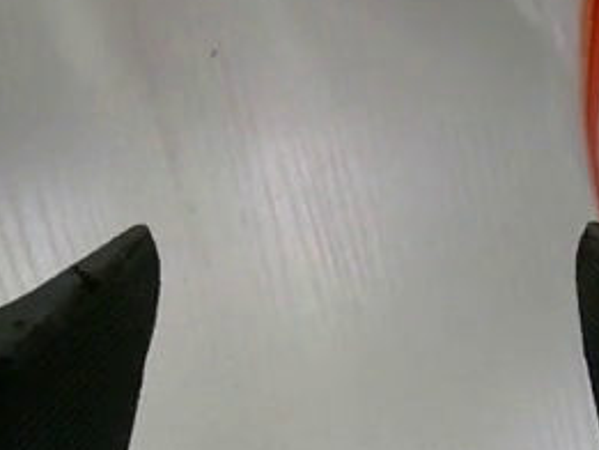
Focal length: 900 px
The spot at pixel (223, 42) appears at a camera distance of 10.3 in.
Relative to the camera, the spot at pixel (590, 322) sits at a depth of 5.3 in.
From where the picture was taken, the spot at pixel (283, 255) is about 11.3 in away.
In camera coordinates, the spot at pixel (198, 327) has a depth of 11.1 in.
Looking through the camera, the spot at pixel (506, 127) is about 12.1 in away.
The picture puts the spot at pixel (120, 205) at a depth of 10.3 in.
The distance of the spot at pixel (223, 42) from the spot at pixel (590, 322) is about 6.2 in.
